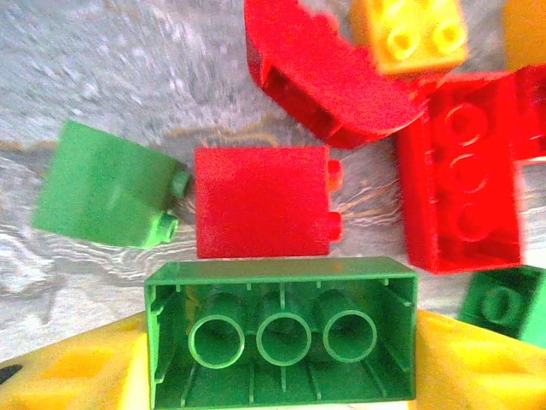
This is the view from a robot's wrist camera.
How far off is pixel column 490, row 43 from whoever took this picture?
Answer: Seen from the camera, pixel column 490, row 43 lies at a depth of 13.2 cm.
Checking: how far is pixel column 450, row 198 from my camera right now?
Answer: The depth of pixel column 450, row 198 is 11.0 cm.
I'd like to know which is nearer the camera: the green lego at pixel column 281, row 328 or pixel column 114, row 78.
Answer: Of the green lego at pixel column 281, row 328 and pixel column 114, row 78, the lower depth value goes to the green lego at pixel column 281, row 328.
